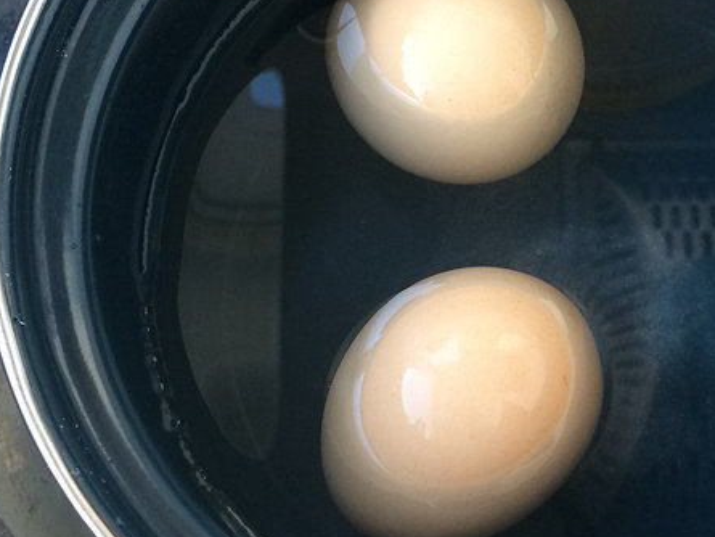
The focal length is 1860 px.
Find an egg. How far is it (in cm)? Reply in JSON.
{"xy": [458, 409], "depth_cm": 33.3}
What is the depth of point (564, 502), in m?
0.349
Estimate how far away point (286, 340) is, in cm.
35.4
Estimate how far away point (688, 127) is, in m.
0.372
